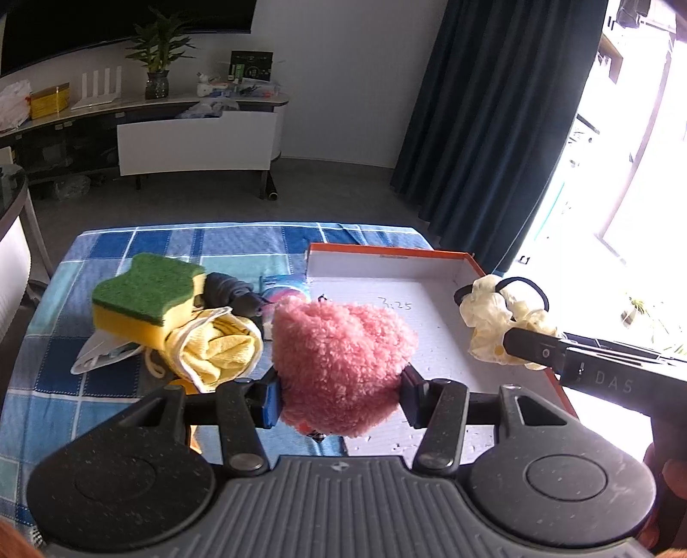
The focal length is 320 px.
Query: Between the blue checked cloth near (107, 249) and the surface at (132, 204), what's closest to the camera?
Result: The blue checked cloth near (107, 249)
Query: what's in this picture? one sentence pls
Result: A wrist-camera view of a living-room table with household items and a shallow tray on it, with a second gripper coming in from the right.
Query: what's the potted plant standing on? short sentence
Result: The potted plant is on the long console against the back wall.
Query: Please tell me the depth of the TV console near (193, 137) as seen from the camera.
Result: 93.6 centimeters
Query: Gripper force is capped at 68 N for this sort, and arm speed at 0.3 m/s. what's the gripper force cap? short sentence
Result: The gripper force cap is 68 N.
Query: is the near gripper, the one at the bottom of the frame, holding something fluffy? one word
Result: Yes
